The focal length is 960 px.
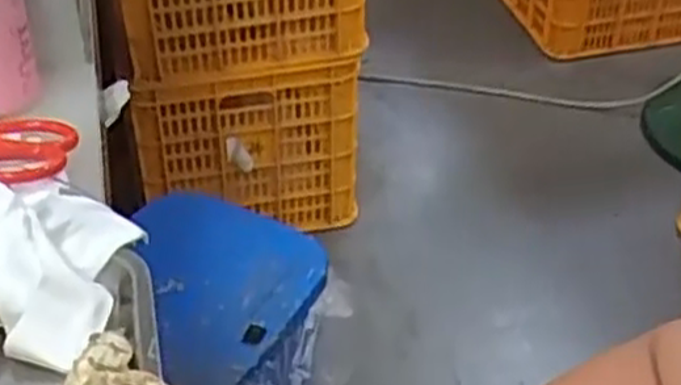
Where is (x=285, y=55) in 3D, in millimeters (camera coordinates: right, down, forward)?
(-97, -241, 1685)

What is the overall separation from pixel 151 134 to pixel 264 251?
65.2cm

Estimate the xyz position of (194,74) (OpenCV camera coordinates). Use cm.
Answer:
(-25.8, -20.9, 168.1)

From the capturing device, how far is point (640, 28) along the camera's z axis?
7.607ft

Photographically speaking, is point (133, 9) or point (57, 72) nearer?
point (57, 72)

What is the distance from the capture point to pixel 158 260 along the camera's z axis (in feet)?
3.62

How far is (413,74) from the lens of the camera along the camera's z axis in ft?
7.77

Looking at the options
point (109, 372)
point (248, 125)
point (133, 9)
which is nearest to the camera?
point (109, 372)

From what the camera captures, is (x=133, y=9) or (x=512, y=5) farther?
(x=512, y=5)

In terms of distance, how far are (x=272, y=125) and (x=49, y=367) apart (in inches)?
47.95

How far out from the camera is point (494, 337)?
1768 mm

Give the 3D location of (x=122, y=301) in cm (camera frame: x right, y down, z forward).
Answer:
(-14.9, 7.5, 64.9)

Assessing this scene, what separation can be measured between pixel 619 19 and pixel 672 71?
0.20 metres

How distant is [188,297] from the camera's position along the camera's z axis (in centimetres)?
109.3

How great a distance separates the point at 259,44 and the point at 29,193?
3.358 feet

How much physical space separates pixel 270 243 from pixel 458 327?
0.71 m

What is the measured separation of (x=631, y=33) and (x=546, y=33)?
0.660 feet

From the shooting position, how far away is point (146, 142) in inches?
68.31

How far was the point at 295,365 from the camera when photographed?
1.10m

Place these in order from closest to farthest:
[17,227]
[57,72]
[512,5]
[17,227] → [57,72] → [512,5]

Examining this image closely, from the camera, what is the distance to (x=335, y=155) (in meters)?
1.86

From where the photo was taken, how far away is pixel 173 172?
1803mm

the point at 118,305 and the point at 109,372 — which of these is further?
the point at 118,305
